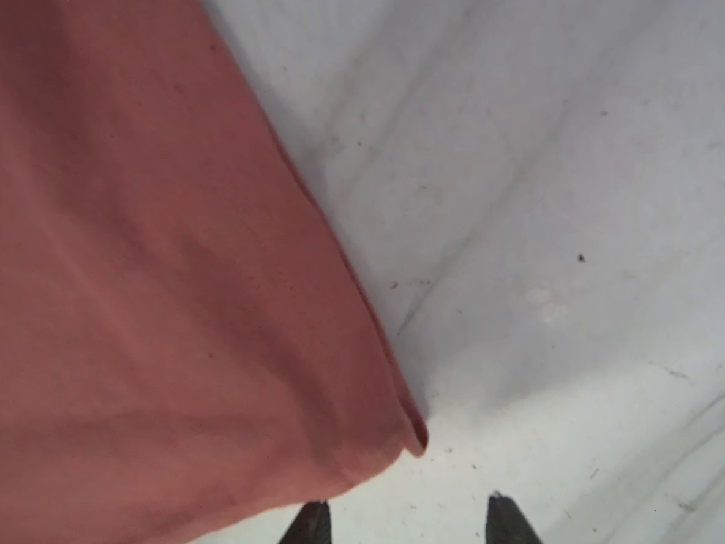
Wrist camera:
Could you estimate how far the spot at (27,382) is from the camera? Its depth is about 11.9 centimeters.
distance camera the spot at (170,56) It's about 9.7 centimeters away.
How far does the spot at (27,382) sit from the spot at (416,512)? My estimate is 11.3 centimeters.
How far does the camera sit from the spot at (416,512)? It's roughly 12.3 centimeters from the lens.
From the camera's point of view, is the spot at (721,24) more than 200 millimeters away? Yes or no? no
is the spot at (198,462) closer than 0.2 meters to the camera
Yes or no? yes
